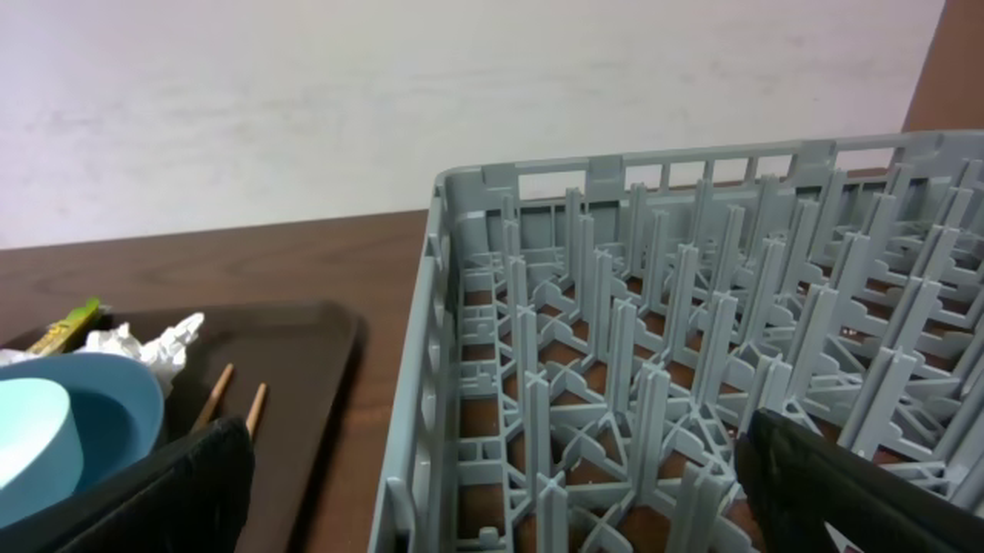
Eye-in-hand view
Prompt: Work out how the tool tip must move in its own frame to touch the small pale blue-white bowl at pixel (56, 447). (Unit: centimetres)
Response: left 23.0 cm, down 12.1 cm and forward 12.7 cm

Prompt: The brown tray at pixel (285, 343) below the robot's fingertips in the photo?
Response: no

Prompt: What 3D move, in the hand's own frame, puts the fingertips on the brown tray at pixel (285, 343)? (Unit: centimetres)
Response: left 16.3 cm, down 14.4 cm and forward 26.5 cm

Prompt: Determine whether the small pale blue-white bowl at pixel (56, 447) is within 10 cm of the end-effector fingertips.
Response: no

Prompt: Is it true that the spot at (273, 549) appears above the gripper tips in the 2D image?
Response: no

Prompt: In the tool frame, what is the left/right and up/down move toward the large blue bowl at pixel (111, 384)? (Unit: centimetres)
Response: left 24.4 cm and down 12.6 cm

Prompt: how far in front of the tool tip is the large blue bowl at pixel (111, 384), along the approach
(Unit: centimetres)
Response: 18.7 cm

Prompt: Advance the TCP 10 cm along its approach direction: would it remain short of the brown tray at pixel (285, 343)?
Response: yes

